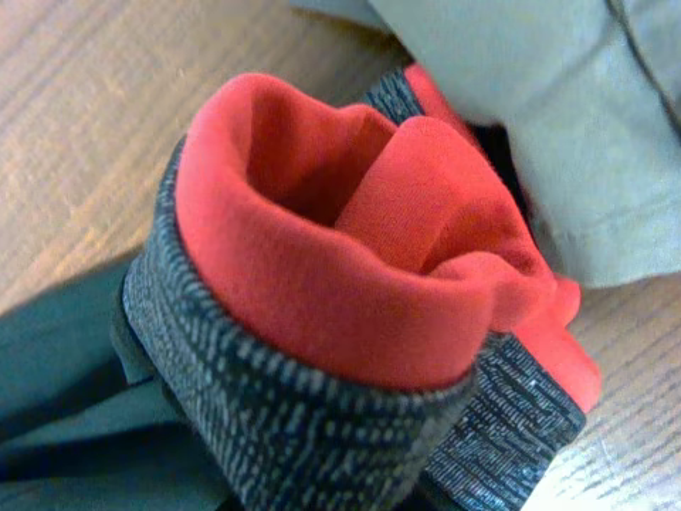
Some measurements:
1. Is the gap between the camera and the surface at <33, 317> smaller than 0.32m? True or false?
true
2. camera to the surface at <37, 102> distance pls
0.216m
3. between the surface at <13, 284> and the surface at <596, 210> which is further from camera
the surface at <13, 284>
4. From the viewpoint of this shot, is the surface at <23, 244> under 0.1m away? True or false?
false
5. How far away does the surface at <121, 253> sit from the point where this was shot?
0.199m
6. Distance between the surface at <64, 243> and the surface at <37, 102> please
0.071m
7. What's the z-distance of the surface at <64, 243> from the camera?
0.209m
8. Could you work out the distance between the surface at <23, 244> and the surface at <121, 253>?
0.061m
